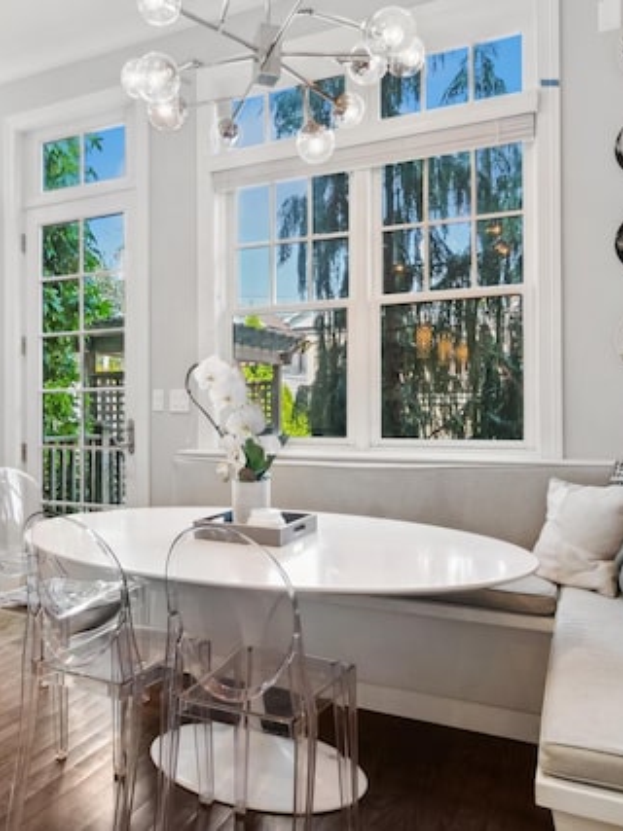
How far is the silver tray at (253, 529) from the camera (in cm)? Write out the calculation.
Edges: (198, 520), (313, 532)
Real size ≈ 36.2 cm
Size in the image = √((313 − 198)² + (532 − 520)²) = 116 px
Focal length ≈ 700 px
Distance = focal length × real size / size in the image = 700 × 36.2 / 116 = 218.4 cm
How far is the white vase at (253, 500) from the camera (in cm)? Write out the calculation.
Edges: (242, 481), (242, 524)
Real size ≈ 14.3 cm
Size in the image = 524 − 481 = 43 px
Distance = focal length × real size / size in the image = 700 × 14.3 / 43 = 232.8 cm
